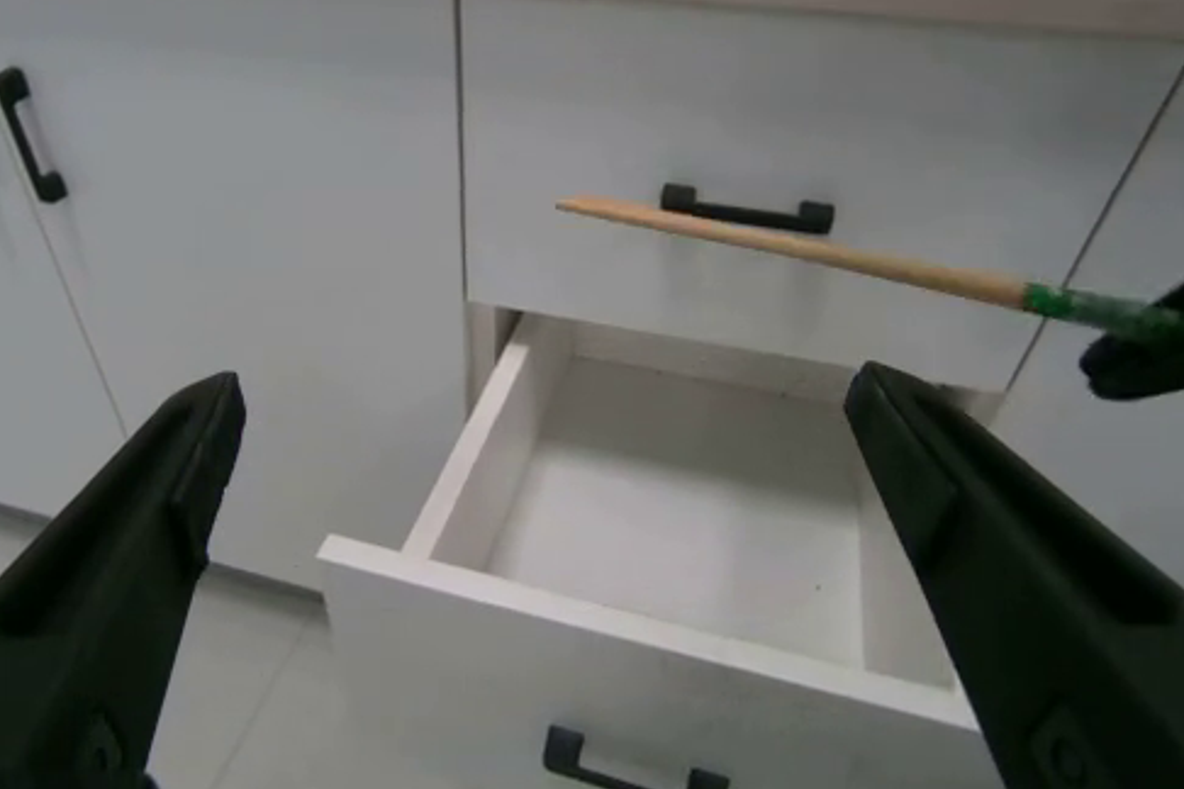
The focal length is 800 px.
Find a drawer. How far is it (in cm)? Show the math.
Location: (961, 132)
Edge pixels: (466, 170), (1098, 218)
Size in the image = sqrt((1098 - 466)^2 + (218 - 170)^2) = 634 px
Real size ≈ 37.2 cm
Distance = focal length * real size / size in the image = 800 * 37.2 / 634 = 46.9 cm
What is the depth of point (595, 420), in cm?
74.8
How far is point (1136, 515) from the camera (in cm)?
55.6
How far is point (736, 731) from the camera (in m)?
0.41
